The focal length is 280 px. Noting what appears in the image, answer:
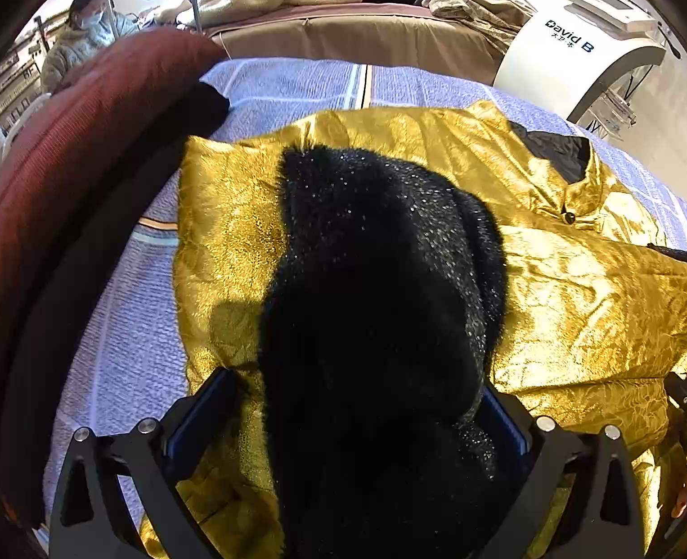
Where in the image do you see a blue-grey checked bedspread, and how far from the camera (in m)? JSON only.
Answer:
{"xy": [284, 87], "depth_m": 0.243}

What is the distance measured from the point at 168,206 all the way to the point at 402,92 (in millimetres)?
248

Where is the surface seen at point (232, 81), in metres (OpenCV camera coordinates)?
(-0.136, -0.244, 0.255)

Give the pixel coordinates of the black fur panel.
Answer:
[379,298]

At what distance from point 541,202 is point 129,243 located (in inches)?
11.60

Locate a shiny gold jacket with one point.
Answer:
(572, 293)

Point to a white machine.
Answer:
(572, 56)

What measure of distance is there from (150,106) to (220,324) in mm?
150

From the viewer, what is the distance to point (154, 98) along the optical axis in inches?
4.62

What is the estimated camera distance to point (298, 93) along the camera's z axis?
23.5 cm

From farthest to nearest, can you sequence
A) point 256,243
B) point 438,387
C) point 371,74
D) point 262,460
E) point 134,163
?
point 371,74
point 134,163
point 256,243
point 262,460
point 438,387

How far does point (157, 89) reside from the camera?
0.379 ft

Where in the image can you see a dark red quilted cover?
[78,154]

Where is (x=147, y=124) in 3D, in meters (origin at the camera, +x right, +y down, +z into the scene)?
(-0.129, -0.103, 0.126)

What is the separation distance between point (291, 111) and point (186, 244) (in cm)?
17.1

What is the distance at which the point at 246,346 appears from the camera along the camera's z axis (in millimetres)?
105

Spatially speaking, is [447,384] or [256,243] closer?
[447,384]

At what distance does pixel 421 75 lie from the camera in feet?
0.869

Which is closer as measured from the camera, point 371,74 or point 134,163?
point 134,163

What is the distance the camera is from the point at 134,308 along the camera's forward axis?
14.6 cm

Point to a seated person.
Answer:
(87,29)

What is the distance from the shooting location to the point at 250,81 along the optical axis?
25.1 centimetres

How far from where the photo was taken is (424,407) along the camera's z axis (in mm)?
69
